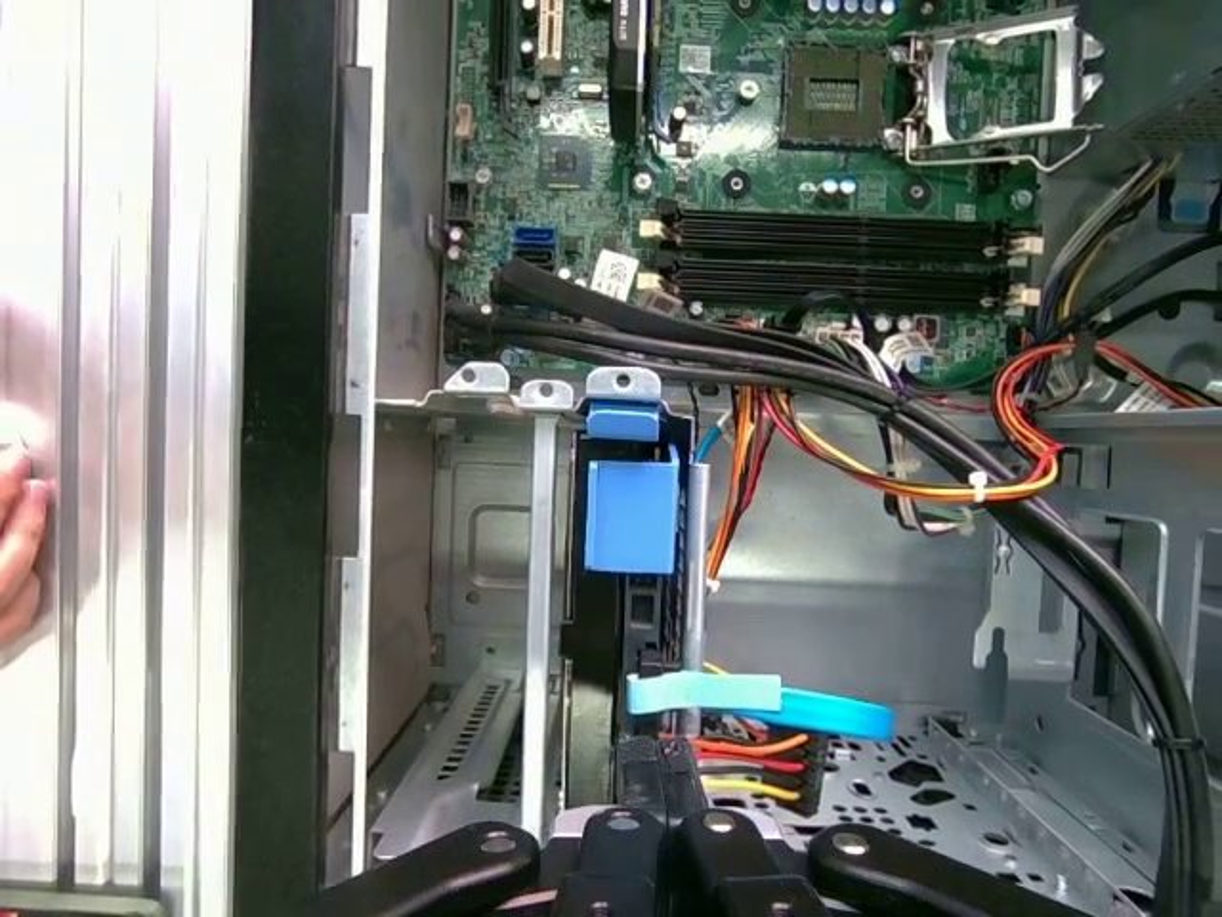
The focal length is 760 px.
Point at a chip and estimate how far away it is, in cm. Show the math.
Pixel: (833, 85)
Edge pixels: (832, 146), (838, 48)
Size in the image = sqrt((838 - 832)^2 + (146 - 48)^2) = 98 px
Actual size ≈ 4.1 cm
Depth = focal length * actual size / size in the image = 760 * 4.1 / 98 = 31.8 cm
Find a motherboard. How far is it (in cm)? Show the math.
Pixel: (701, 144)
Edge pixels: (449, 171), (1037, 194)
Size in the image = sqrt((1037 - 449)^2 + (194 - 171)^2) = 588 px
Actual size ≈ 24.6 cm
Depth = focal length * actual size / size in the image = 760 * 24.6 / 588 = 31.8 cm
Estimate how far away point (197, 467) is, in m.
0.34
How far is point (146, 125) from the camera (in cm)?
33.1
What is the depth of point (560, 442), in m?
0.19
